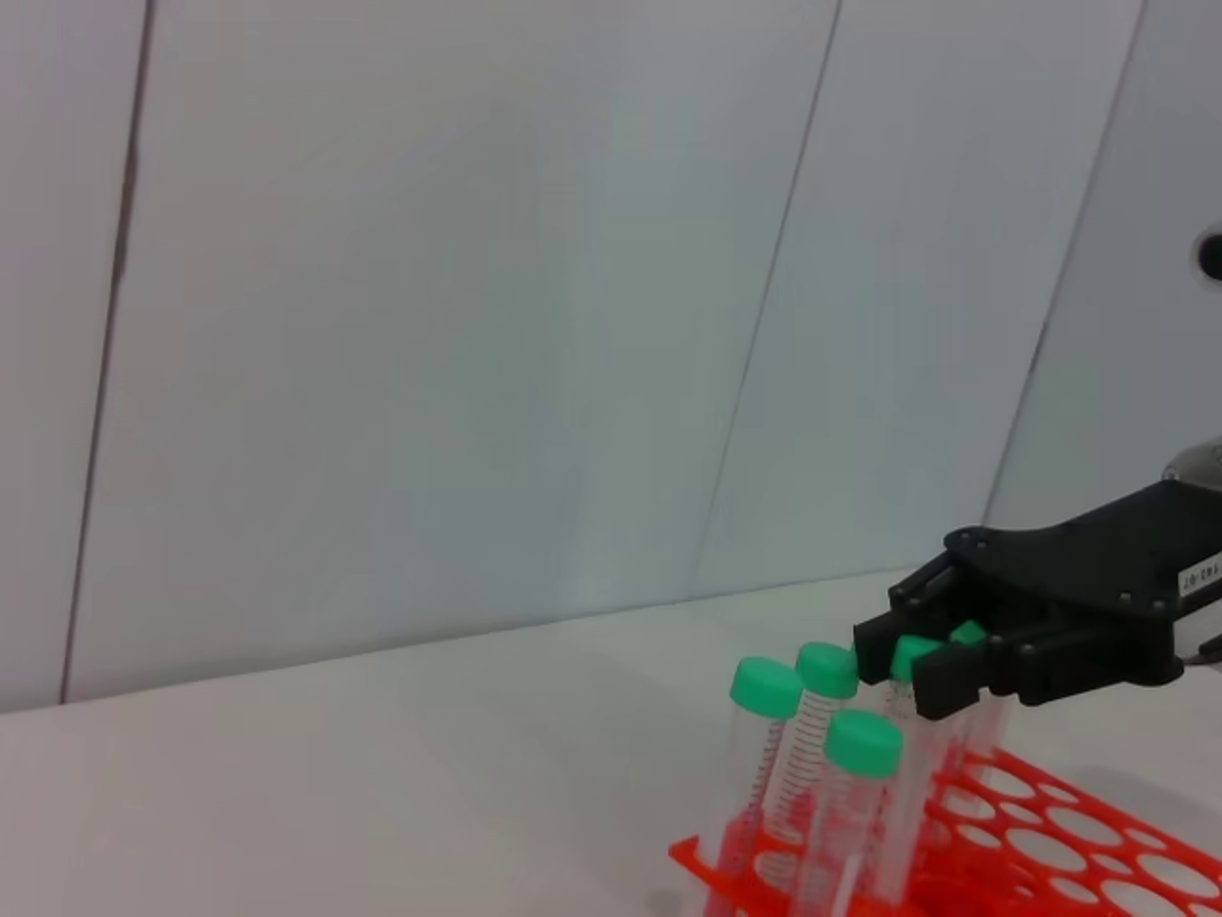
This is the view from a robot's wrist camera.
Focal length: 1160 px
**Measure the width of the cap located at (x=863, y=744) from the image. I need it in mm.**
Probably around 20mm.

